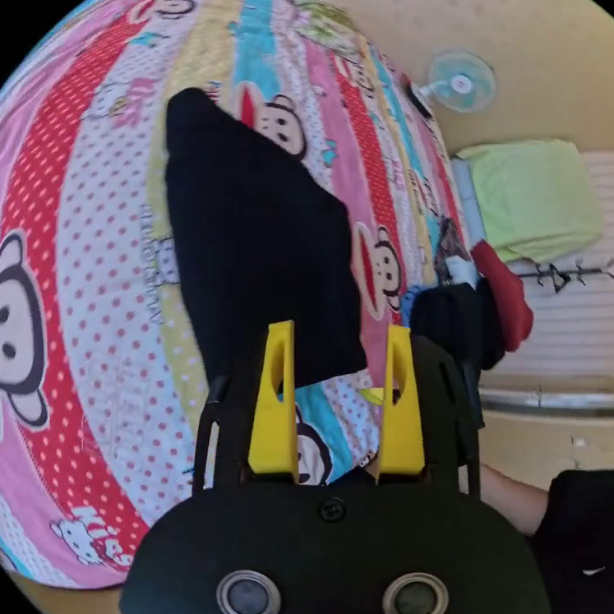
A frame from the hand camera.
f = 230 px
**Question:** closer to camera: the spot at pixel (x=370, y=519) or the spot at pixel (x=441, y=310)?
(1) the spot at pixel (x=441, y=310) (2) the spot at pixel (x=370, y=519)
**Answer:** (2) the spot at pixel (x=370, y=519)

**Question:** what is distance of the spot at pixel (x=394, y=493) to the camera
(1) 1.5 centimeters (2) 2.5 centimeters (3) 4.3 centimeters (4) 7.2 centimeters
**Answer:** (3) 4.3 centimeters

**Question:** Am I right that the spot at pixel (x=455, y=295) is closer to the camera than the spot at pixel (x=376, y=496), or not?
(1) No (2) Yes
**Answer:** (1) No

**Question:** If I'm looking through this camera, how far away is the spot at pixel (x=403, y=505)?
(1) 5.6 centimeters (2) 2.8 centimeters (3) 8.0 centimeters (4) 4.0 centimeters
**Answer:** (4) 4.0 centimeters

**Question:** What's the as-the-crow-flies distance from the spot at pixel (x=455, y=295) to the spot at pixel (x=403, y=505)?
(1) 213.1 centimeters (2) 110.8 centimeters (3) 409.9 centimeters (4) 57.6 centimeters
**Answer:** (4) 57.6 centimeters

